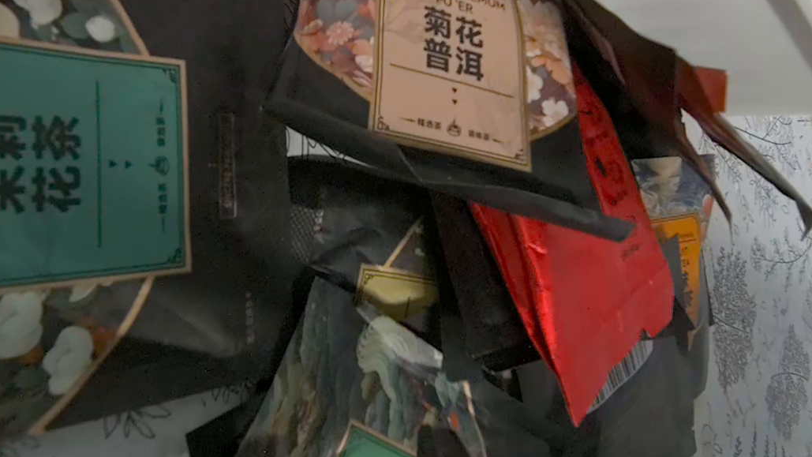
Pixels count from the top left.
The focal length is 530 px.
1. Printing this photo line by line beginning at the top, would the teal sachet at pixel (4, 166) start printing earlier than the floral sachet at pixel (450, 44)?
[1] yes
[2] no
[2]
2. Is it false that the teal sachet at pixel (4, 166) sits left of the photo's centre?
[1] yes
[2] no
[2]
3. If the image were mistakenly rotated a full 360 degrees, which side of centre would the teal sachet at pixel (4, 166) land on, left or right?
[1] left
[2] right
[1]
